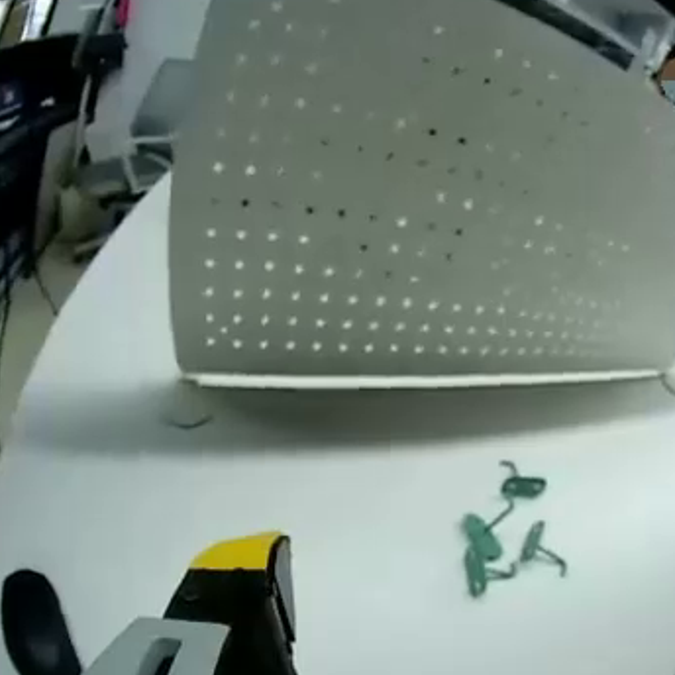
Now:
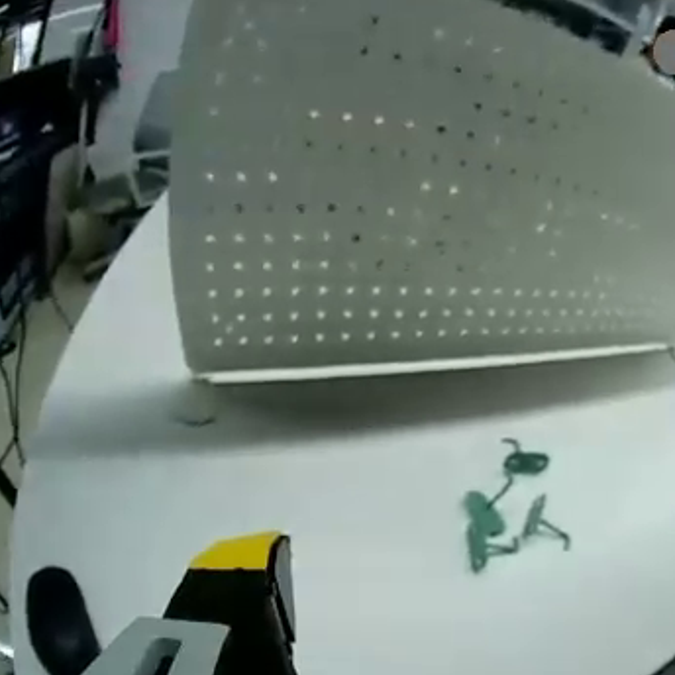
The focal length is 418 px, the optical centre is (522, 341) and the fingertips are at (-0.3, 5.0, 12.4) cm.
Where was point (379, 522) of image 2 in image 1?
[376, 542]
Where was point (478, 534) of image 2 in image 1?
[477, 558]
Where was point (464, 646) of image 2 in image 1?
[462, 672]
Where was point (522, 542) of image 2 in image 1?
[520, 568]
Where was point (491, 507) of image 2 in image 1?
[489, 531]
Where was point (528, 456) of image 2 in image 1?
[526, 480]
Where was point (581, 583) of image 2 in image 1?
[577, 611]
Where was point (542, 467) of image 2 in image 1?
[539, 492]
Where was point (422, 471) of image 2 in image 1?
[420, 491]
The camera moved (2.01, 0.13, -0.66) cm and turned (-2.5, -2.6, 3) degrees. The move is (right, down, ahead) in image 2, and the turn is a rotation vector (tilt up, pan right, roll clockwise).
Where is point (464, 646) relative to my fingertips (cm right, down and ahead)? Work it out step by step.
Same point in image 1: (462, 672)
Lens distortion: too large to triangulate
Depth by eye: about 22.7 cm
Right of the camera: about -4.0 cm
Down from the camera: about 20.8 cm
From the fingertips = (right, down, depth) - fingertips = (-4.0, 20.8, 22.7) - (-0.3, 5.0, 12.4) = (-3.7, 15.8, 10.3) cm
Between the fingers? no
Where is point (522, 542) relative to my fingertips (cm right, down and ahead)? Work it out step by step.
Same point in image 1: (520, 568)
Lens distortion: large, but it mostly cancels out here
With the camera's turn undone = (520, 568) rotated by (2.5, 2.6, -3) degrees = (550, 545)
Shift in x = 550 - 522 = 28 px
Pixels from centre = 550 - 522 = 28 px
Depth = (focal length * move right - pixels from centre * move ahead) / shift = (418 * 2.01 - 28 * (-0.66)) / 28 = (840.18 - (-18.48)) / 28 = 858.66 / 28 = 30.7 cm
Right of the camera: about 0.0 cm
Down from the camera: about 16.1 cm
From the fingertips = (right, down, depth) - fingertips = (0.0, 16.1, 30.7) - (-0.3, 5.0, 12.4) = (0.3, 11.1, 18.3) cm
Between the fingers? no
